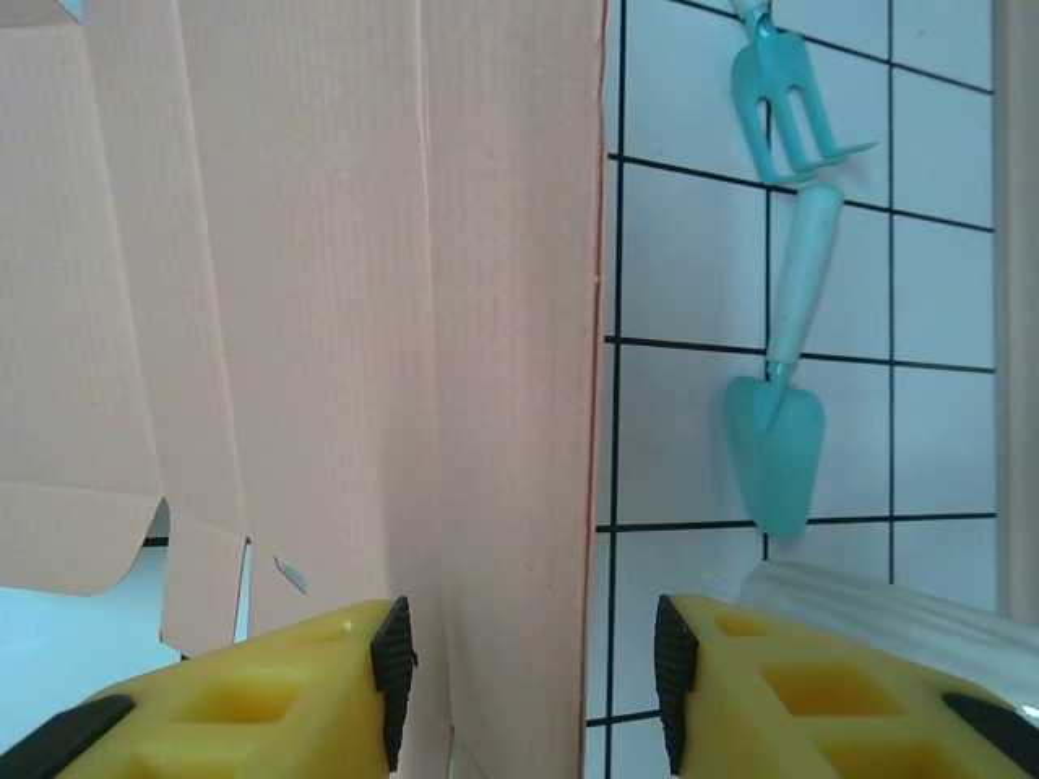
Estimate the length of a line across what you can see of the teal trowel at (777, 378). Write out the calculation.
Real size ≈ 17.2 cm
Opposite edges: (765, 532), (789, 232)
Size in the image = sqrt((789 - 765)^2 + (532 - 232)^2) = 301 px
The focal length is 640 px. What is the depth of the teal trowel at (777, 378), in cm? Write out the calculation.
Depth = focal length * real size / size in the image = 640 * 17.2 / 301 = 36.6 cm
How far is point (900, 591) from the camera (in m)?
0.293
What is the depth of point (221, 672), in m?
0.070
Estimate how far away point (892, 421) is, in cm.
40.9
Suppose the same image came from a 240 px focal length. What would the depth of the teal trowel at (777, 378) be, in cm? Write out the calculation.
Depth = focal length * real size / size in the image = 240 * 17.2 / 301 = 13.7 cm
